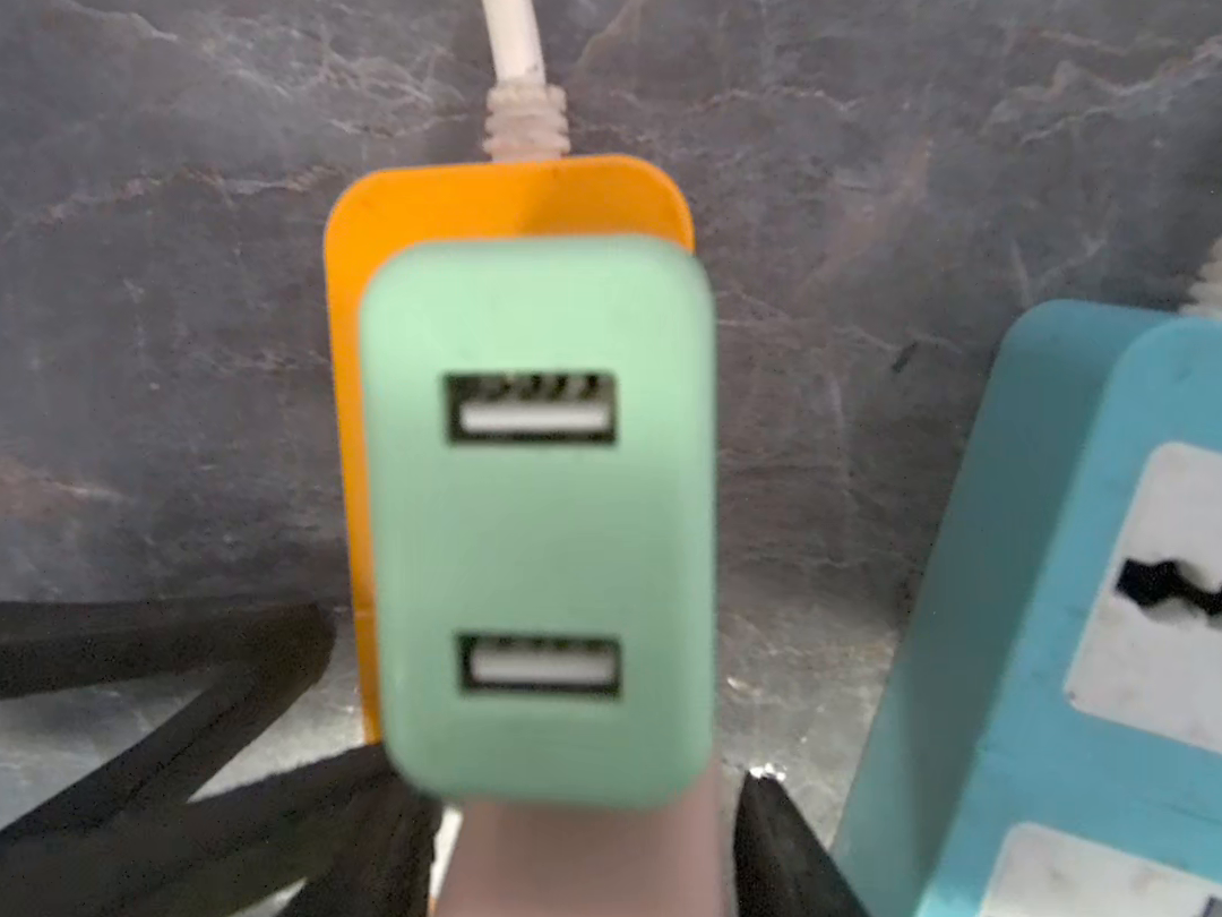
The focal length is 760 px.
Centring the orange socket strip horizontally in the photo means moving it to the right.
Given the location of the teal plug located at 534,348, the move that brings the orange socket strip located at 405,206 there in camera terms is 1.9 centimetres right, 1.9 centimetres down and 4.7 centimetres back.
